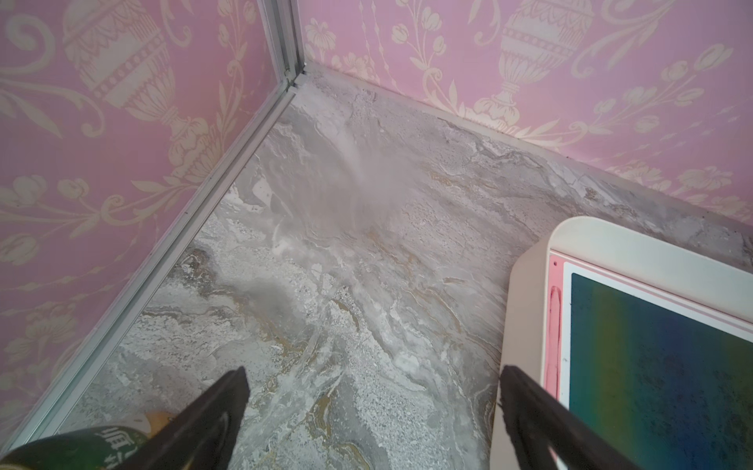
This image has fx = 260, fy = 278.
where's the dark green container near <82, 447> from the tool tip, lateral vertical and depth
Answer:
left 5.8 inches, then down 2.5 inches, then forward 0.4 inches
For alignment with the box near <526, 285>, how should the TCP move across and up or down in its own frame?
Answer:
right 5.6 inches, then down 2.6 inches
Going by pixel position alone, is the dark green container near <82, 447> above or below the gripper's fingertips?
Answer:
below
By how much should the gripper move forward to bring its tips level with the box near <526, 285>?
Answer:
5.3 inches
